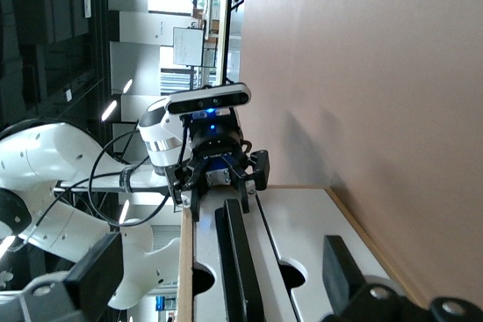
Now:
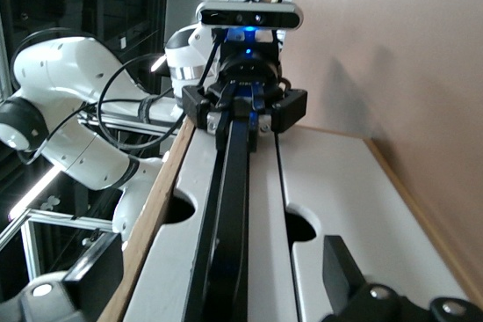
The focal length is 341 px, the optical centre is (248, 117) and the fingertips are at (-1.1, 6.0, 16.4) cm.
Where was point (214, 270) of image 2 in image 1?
[248, 320]
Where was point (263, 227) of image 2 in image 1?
[266, 281]
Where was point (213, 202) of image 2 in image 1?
[230, 268]
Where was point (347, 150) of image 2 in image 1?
[313, 200]
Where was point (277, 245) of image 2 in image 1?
[278, 294]
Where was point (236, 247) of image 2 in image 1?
[259, 302]
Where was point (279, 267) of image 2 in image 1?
[284, 311]
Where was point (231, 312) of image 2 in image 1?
out of view
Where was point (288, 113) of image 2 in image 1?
[265, 174]
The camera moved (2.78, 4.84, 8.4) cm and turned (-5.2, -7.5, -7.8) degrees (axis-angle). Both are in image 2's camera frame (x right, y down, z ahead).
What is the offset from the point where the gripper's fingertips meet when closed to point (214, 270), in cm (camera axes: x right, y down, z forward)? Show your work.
In image 1: (248, 320)
Lens distortion: small
Corrected for the turn = (248, 320) rotated by (5.2, 7.5, 7.8) degrees = (267, 282)
Disparity in x = 267 - 214 = 53 px
Pixels from centre = 267 - 248 = 19 px
Depth = (focal length × move right - pixels from centre × move ahead) / disparity = (341 × 2.78 - 19 × 8.4) / 53 = (947.98 - 159.6) / 53 = 788.38 / 53 = 14.9 cm
Right of the camera = (x - centre x) × depth / focal length = (214 - 248) × 14.9 / 341 = -1.5 cm
Down from the camera = (y - centre y) × depth / focal length = (270 - 117) × 14.9 / 341 = 6.7 cm
Offset = (right, down, depth) - fingertips = (-1.5, 6.7, 14.9) - (-1.1, 6.0, 16.4) = (-0.4, 0.7, -1.5) cm
Would closing now pinch that exact spot? yes
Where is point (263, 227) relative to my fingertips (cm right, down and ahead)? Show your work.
In image 1: (266, 281)
Lens distortion: small
Corrected for the turn = (266, 281) rotated by (5.2, 7.5, 7.8) degrees = (290, 250)
Disparity in x = 290 - 263 = 27 px
Pixels from centre = 290 - 248 = 42 px
Depth = (focal length × move right - pixels from centre × move ahead) / disparity = (341 × 2.78 - 42 × 8.4) / 27 = (947.98 - 352.8) / 27 = 595.18 / 27 = 22.0 cm
Right of the camera = (x - centre x) × depth / focal length = (263 - 248) × 22.0 / 341 = 1.0 cm
Down from the camera = (y - centre y) × depth / focal length = (227 - 117) × 22.0 / 341 = 7.1 cm
Offset = (right, down, depth) - fingertips = (1.0, 7.1, 22.0) - (-1.1, 6.0, 16.4) = (2.1, 1.1, 5.6) cm
Would closing now pinch that exact spot? no
